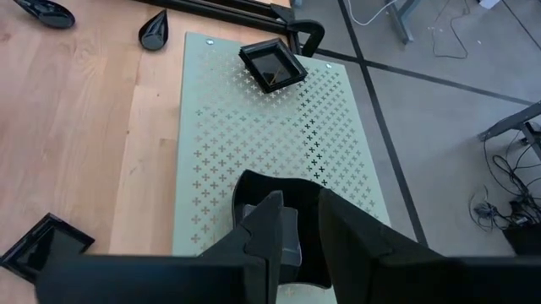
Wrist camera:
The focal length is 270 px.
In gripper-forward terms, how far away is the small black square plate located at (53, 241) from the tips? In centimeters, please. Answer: 16.1 centimeters
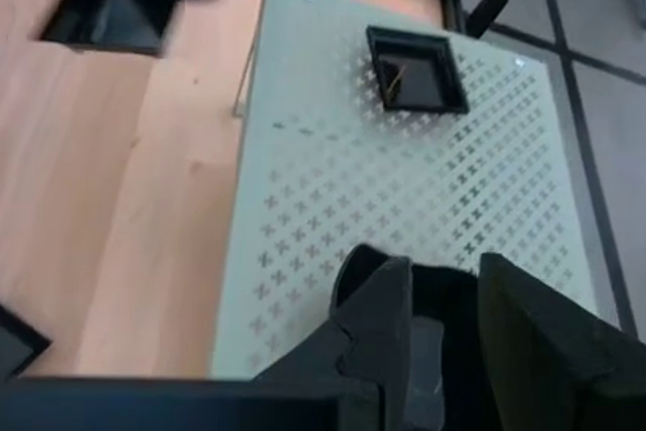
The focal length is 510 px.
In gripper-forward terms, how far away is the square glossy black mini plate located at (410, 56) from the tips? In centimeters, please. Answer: 25.7 centimeters
